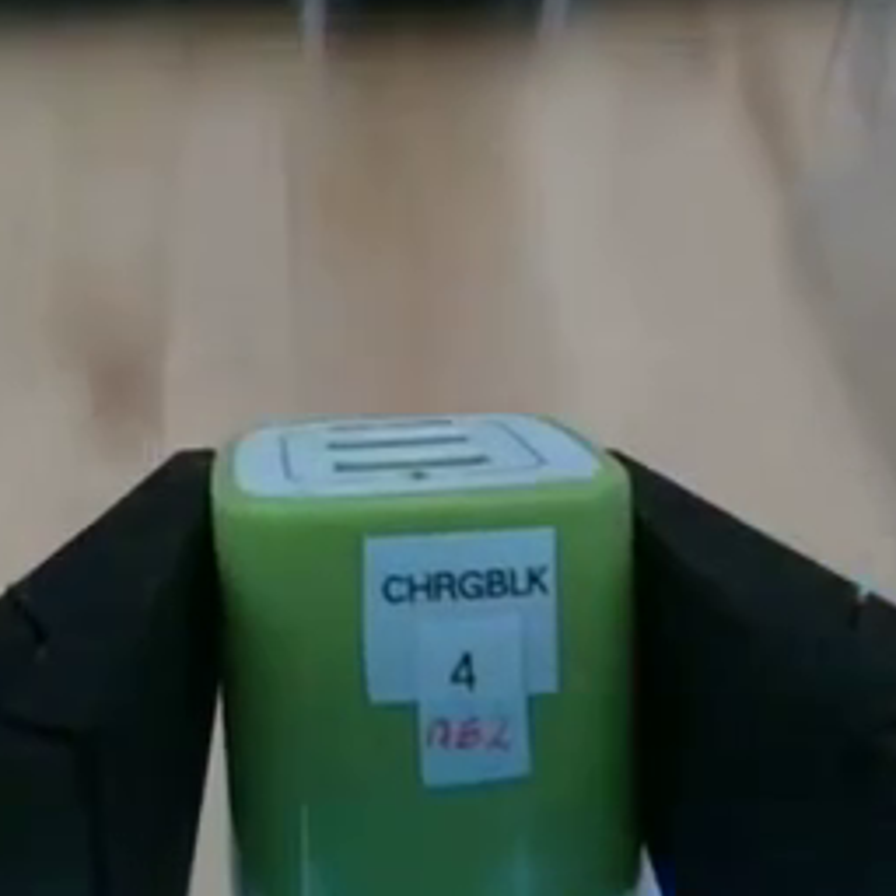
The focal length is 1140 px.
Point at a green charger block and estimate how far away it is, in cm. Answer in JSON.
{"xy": [425, 537], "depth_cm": 8.3}
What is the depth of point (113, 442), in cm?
38.5
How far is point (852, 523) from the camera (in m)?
0.360
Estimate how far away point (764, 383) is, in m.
0.392
